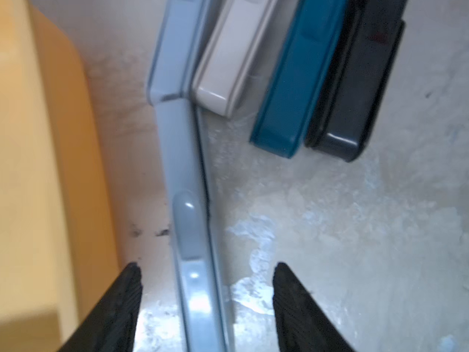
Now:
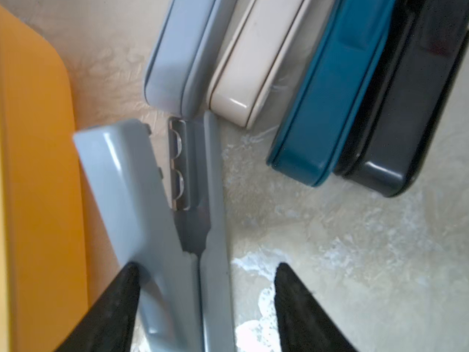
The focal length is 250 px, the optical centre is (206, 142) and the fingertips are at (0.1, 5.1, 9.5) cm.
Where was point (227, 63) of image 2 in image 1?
[207, 62]
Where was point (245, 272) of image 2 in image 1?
[236, 237]
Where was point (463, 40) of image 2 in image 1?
[398, 30]
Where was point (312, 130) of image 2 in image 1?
[283, 111]
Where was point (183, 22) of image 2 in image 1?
[177, 31]
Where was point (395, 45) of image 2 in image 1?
[346, 37]
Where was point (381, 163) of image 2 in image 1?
[339, 133]
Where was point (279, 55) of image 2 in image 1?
[251, 52]
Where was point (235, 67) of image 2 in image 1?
[214, 65]
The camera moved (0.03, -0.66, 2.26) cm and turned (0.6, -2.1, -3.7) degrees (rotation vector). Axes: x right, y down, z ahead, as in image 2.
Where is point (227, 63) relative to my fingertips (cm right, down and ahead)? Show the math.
Same point in image 1: (207, 62)
Lens distortion: small
Corrected for the turn = (207, 62) rotated by (-0.6, 2.1, 3.7) degrees = (221, 65)
Disparity in x = 221 - 227 = -6 px, too small to triangulate
Depth by eye ≈ 12.3 cm
Right of the camera ≈ 1.0 cm
Down from the camera ≈ -3.6 cm
From the fingertips = (right, down, depth) - fingertips = (1.0, -3.6, 12.3) - (0.1, 5.1, 9.5) = (0.9, -8.7, 2.8) cm
Between the fingers? no
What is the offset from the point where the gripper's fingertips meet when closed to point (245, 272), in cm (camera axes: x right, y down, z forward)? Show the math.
Same point in image 1: (236, 237)
Lens distortion: small
Corrected for the turn = (236, 237) rotated by (-0.6, 2.1, 3.7) degrees = (239, 243)
Disparity in y = 243 - 272 = -29 px
Pixels from centre = 243 - 142 = 101 px
Depth = (focal length * move down - pixels from centre * move ahead) / disparity = (250 * (-0.66) - 101 * 2.26) / (-29) = (-165 - 228.26) / (-29) = -393.26 / (-29) = 13.6 cm
Right of the camera ≈ 2.1 cm
Down from the camera ≈ 6.6 cm
From the fingertips = (right, down, depth) - fingertips = (2.1, 6.6, 13.6) - (0.1, 5.1, 9.5) = (2.0, 1.5, 4.1) cm
Between the fingers? no
